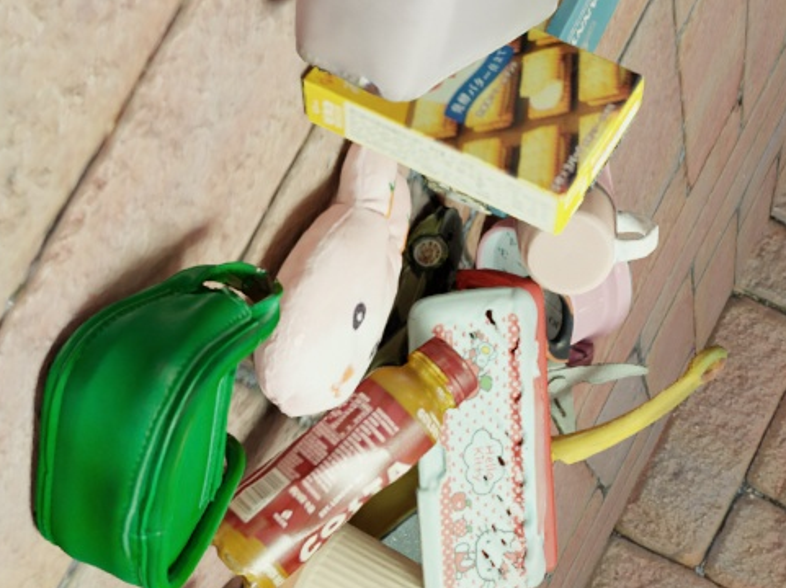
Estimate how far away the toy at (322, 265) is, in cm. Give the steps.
Edges: (380, 154), (293, 417)
Physical size ≈ 14.8 cm
Size in pixels = √((380 - 293)² + (417 - 154)²) = 277 px
Focal length ≈ 1500 px
Distance = focal length × physical size / size in pixels = 1500 × 14.8 / 277 = 80.1 cm
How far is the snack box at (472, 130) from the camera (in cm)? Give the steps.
Edges: (304, 70), (580, 205)
Physical size ≈ 14.6 cm
Size in pixels = √((580 - 304)² + (205 - 70)²) = 307 px
Distance = focal length × physical size / size in pixels = 1500 × 14.6 / 307 = 71.3 cm
